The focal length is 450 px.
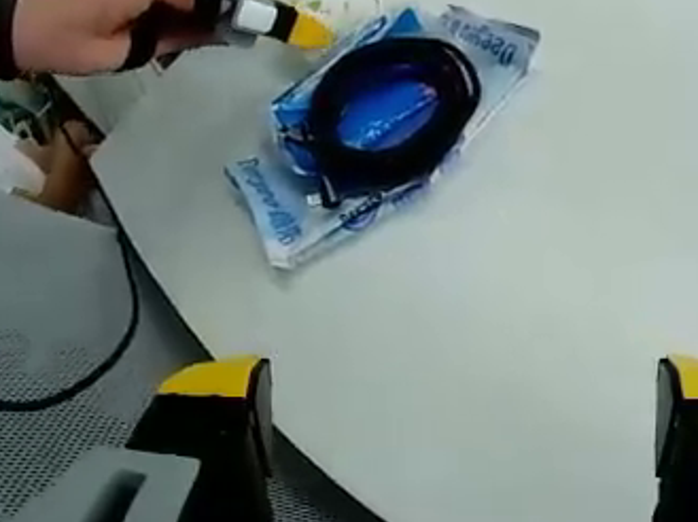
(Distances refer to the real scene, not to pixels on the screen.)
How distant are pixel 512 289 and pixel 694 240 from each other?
9.0 centimetres

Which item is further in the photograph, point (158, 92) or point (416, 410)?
point (158, 92)

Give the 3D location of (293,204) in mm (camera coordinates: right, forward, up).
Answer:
(-35, 279, 34)

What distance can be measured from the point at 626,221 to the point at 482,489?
139 millimetres

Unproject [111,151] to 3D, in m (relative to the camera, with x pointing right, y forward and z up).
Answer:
(-0.311, 0.507, 0.118)

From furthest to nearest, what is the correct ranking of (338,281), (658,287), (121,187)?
(121,187) > (338,281) > (658,287)

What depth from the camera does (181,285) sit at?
31.1 centimetres

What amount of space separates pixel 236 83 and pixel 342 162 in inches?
9.54

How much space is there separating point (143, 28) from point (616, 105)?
32.6 cm

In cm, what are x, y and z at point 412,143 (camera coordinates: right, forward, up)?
(3.6, 25.1, 6.8)

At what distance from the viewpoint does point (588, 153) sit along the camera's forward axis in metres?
0.207

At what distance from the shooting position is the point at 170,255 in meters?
0.333

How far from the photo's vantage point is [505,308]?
7.69 inches

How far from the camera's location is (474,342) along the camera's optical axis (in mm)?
195

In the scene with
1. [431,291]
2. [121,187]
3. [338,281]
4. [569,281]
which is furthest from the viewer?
[121,187]

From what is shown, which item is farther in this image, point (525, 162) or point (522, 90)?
point (522, 90)

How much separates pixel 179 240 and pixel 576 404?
0.958 ft

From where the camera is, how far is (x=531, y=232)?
205 mm

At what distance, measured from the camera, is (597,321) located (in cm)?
17.1

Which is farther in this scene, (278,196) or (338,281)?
(278,196)

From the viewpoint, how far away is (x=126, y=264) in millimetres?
369

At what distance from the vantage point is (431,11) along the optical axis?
13.29 inches

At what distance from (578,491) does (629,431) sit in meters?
0.031
